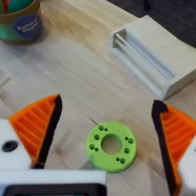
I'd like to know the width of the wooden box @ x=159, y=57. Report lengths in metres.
0.120 meters

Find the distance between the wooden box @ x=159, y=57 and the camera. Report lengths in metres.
0.424 meters

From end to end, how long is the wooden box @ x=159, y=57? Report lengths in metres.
0.191 meters

